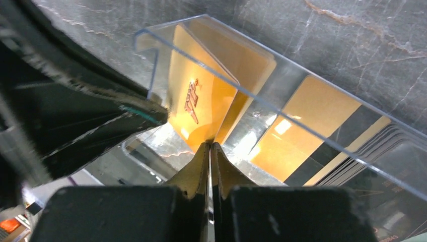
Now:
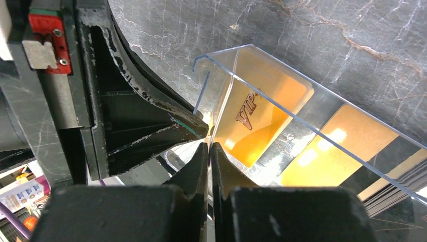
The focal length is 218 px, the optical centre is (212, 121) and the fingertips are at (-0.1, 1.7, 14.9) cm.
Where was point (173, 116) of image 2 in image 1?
[122, 104]
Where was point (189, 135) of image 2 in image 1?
[147, 122]
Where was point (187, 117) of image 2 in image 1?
[139, 104]
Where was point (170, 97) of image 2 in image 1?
[116, 82]
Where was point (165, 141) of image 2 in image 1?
[119, 132]
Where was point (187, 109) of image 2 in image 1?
[139, 94]
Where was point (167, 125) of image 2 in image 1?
[116, 115]
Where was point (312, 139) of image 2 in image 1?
[278, 116]
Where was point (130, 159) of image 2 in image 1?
[78, 157]
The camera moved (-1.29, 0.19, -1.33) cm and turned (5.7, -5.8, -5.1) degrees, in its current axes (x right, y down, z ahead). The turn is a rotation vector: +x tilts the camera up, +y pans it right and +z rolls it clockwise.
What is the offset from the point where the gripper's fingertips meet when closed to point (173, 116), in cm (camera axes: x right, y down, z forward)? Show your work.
In image 1: (122, 104)
Lens distortion: small
Without the rotation = (122, 104) rotated by (-5.7, 5.8, 5.1) degrees = (148, 119)
Parallax in x = 148 - 173 = -25 px
Pixels from centre = 148 - 212 = -64 px
Depth = (focal length * move right - pixels from centre * move ahead) / parallax = (218 * (-1.29) - (-64) * (-1.33)) / (-25) = (-281.22 - 85.12) / (-25) = -366.34 / (-25) = 14.7 cm
Right of the camera = (x - centre x) * depth / focal length = (173 - 212) * 14.7 / 218 = -2.6 cm
Down from the camera = (y - centre y) * depth / focal length = (116 - 121) * 14.7 / 218 = -0.3 cm
Offset = (right, down, depth) - fingertips = (-2.6, -0.3, 14.7) - (-0.1, 1.7, 14.9) = (-2.5, -2.0, -0.2) cm
Between the fingers? maybe
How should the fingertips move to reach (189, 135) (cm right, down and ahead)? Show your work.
In image 1: (147, 122)
Lens distortion: small
Without the rotation = (147, 122) rotated by (-5.7, 5.8, 5.1) degrees = (169, 139)
Parallax in x = 169 - 189 = -20 px
Pixels from centre = 169 - 212 = -43 px
Depth = (focal length * move right - pixels from centre * move ahead) / parallax = (218 * (-1.29) - (-43) * (-1.33)) / (-20) = (-281.22 - 57.19) / (-20) = -338.41 / (-20) = 16.9 cm
Right of the camera = (x - centre x) * depth / focal length = (189 - 212) * 16.9 / 218 = -1.8 cm
Down from the camera = (y - centre y) * depth / focal length = (135 - 121) * 16.9 / 218 = 1.1 cm
Offset = (right, down, depth) - fingertips = (-1.8, 1.1, 16.9) - (-0.1, 1.7, 14.9) = (-1.7, -0.6, 2.0) cm
Between the fingers? no
